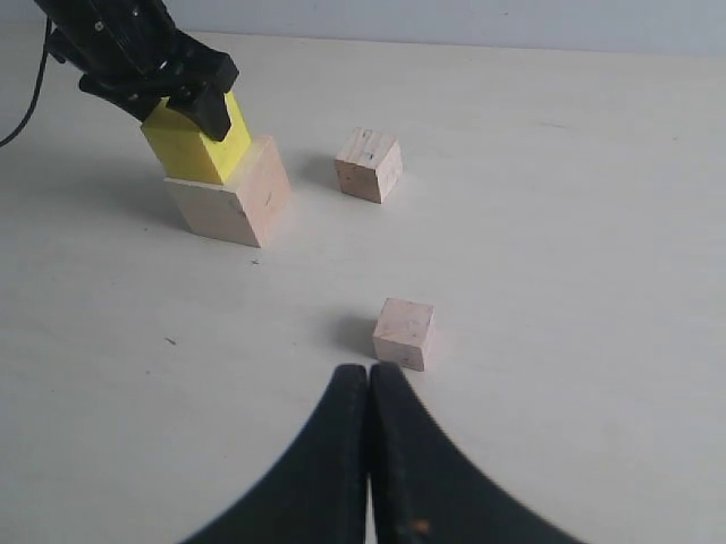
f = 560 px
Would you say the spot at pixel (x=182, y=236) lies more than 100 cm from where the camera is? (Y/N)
N.
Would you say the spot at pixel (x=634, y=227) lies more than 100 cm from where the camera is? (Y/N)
N.
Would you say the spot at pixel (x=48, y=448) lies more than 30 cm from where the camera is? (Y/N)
Y.
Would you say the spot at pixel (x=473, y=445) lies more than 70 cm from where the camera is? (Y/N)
N.
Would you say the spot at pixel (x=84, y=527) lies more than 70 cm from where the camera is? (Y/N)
N.
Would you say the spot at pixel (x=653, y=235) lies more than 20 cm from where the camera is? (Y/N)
Y.
